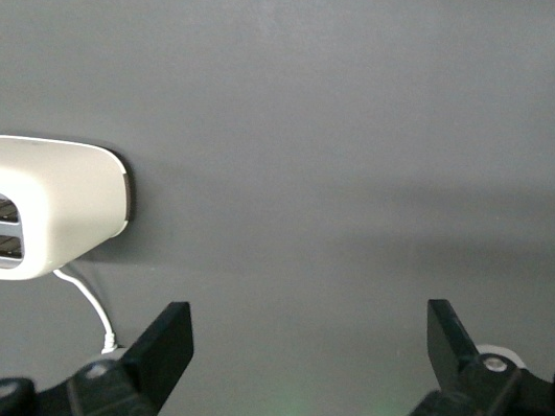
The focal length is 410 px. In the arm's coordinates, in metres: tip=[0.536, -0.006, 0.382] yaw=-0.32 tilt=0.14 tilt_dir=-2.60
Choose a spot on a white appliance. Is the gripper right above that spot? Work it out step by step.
White appliance: pixel (56, 206)
Going straight down, the gripper lands at: (355, 163)
Offset right in the image ~ -0.313 m
Offset up in the image ~ -0.017 m
Image right, in the arm's axes = (cos(yaw), sin(yaw)) = (cos(-0.32), sin(-0.32)) = (0.949, -0.315)
Image up, in the arm's axes = (-sin(yaw), cos(yaw)) = (0.315, 0.949)
Move = offset right * image right + offset up * image up = -0.313 * (0.949, -0.315) + (-0.017) * (0.315, 0.949) = (-0.302, 0.082) m
Goal = tip + move = (0.536, -0.006) + (-0.302, 0.082) = (0.234, 0.076) m
Length of the move = sqrt((-0.302)**2 + 0.082**2) = 0.313 m
Lined up (within 0.02 m)? 0.313 >= 0.02, so no
